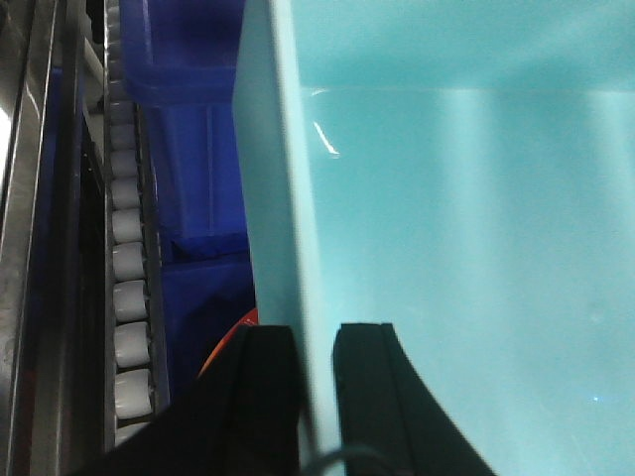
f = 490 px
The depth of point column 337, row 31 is 20 cm.
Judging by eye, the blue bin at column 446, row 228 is 22 cm from the camera.
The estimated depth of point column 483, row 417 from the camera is 21 cm.
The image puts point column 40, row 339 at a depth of 36 cm.
